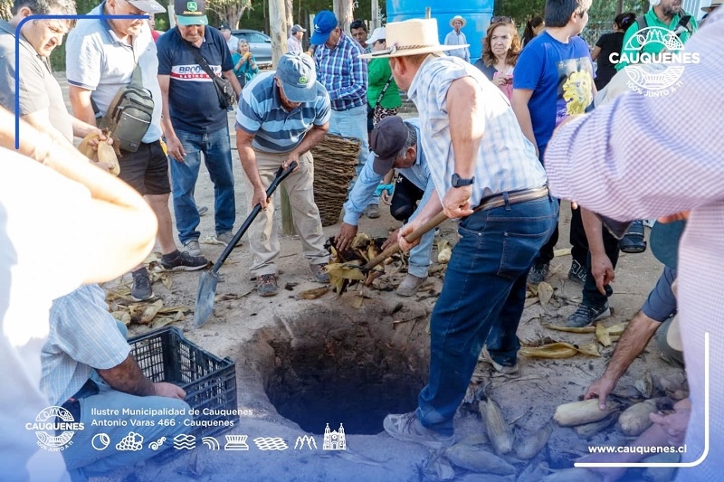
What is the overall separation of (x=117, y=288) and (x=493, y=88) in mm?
3352

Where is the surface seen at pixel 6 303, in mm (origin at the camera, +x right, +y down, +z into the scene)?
(-666, 117, 1119)

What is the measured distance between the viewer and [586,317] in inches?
155

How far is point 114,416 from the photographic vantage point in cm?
222

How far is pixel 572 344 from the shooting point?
3752 mm

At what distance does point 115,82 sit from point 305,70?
1224 mm

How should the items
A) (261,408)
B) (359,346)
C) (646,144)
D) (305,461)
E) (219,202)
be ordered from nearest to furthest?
(646,144), (305,461), (261,408), (359,346), (219,202)

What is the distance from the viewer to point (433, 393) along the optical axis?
2850mm

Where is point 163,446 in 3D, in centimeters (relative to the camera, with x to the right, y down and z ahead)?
(-79, 82, 237)

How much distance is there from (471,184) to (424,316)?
1933 mm

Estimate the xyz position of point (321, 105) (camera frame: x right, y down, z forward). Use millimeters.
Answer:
(-308, -1039, 4566)

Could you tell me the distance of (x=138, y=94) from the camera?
12.3ft

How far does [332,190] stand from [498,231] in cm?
334

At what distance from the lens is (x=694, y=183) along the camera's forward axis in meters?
1.07

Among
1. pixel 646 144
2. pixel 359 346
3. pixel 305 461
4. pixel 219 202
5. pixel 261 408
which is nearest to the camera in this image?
pixel 646 144

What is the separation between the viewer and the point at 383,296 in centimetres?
453

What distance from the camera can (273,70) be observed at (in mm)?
4531

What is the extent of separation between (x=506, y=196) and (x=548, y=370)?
141 centimetres

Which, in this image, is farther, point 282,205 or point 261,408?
point 282,205

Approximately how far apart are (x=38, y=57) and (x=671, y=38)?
2004 mm

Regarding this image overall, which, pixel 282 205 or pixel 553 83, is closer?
pixel 553 83

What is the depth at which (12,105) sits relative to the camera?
1794 millimetres
